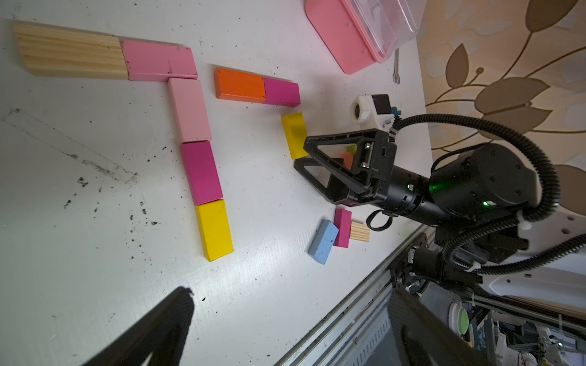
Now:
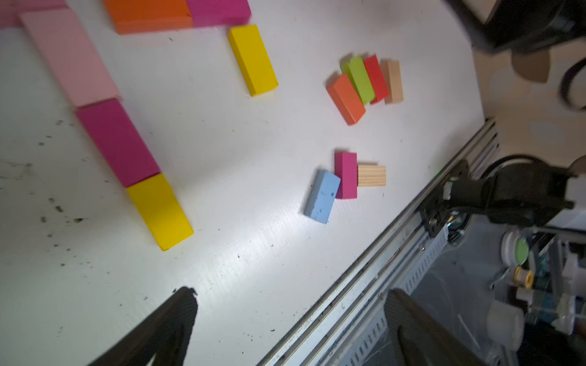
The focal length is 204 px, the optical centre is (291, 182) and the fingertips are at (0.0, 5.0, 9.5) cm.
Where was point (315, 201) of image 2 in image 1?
[318, 243]
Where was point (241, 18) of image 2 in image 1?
[293, 103]
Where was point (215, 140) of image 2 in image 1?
[259, 182]
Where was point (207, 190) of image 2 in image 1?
[247, 219]
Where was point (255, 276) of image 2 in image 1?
[264, 299]
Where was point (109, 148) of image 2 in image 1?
[195, 174]
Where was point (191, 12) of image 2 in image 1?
[266, 95]
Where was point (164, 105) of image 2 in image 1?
[233, 150]
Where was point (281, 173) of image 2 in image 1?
[297, 216]
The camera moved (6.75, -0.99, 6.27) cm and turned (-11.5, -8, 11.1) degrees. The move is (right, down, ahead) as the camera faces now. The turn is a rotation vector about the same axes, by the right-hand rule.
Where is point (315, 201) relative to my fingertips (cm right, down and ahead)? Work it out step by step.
Same point in image 1: (318, 243)
Lens distortion: small
With the camera's turn undone = (318, 243) rotated by (11.5, 8, -11.1) degrees = (354, 193)
Parallax in x = 354 − 315 = 39 px
Pixels from centre = 354 − 291 = 63 px
Depth = (focal length × move right − pixels from centre × move ahead) ÷ parallax = (204 × 6.75 − 63 × 6.27) ÷ 39 = (1377 − 395.01) ÷ 39 = 981.99 ÷ 39 = 25.2 cm
Right of the camera ≈ 2.9 cm
Down from the camera ≈ 2.2 cm
Offset = (right, down, depth) − fingertips = (2.9, 2.2, 25.2) − (0.0, 5.0, 9.5) = (2.9, -2.8, 15.7) cm
Between the fingers? no
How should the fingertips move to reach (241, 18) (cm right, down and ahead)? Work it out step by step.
Same point in image 1: (293, 103)
Lens distortion: small
With the camera's turn undone = (293, 103) rotated by (11.5, 8, -11.1) degrees = (302, 49)
Parallax in x = 302 − 241 = 61 px
Pixels from centre = 302 − 291 = 11 px
Depth = (focal length × move right − pixels from centre × move ahead) ÷ parallax = (204 × 6.75 − 11 × 6.27) ÷ 61 = (1377 − 68.97) ÷ 61 = 1308.03 ÷ 61 = 21.4 cm
Right of the camera ≈ -5.3 cm
Down from the camera ≈ -16.1 cm
Offset = (right, down, depth) − fingertips = (-5.3, -16.1, 21.4) − (0.0, 5.0, 9.5) = (-5.3, -21.1, 11.9) cm
Between the fingers? no
